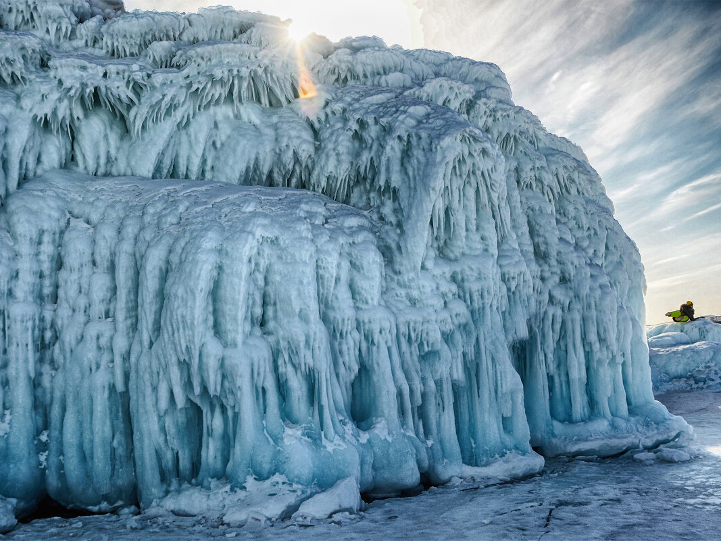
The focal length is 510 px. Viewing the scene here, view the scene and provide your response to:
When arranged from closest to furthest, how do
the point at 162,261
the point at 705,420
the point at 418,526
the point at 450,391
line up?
the point at 418,526, the point at 162,261, the point at 450,391, the point at 705,420

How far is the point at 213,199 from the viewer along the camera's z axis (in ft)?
34.5

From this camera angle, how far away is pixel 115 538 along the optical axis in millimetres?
7474

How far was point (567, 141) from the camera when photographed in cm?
1652

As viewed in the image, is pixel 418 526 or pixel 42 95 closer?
pixel 418 526

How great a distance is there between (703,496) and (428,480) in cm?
481

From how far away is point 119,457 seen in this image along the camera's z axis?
30.9ft

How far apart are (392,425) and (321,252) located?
3.70 meters

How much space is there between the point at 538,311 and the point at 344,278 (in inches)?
223

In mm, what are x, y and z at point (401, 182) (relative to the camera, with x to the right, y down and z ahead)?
(968, -2064, 12111)

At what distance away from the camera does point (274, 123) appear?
44.0ft

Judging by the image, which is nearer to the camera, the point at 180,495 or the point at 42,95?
the point at 180,495

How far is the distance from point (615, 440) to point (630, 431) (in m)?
0.62

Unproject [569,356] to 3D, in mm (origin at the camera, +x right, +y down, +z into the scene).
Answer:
(5302, 2189, 13181)

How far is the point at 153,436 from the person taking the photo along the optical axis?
29.6 ft

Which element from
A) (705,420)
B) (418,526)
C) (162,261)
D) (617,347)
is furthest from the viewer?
(705,420)

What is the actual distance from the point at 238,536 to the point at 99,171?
371 inches

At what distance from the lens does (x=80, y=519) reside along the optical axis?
8.44 meters

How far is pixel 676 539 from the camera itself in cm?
694

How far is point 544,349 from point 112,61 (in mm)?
12984

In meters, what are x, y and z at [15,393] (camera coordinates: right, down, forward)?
(-6.34, 2.27, 9.24)

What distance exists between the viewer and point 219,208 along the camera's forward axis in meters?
10.2
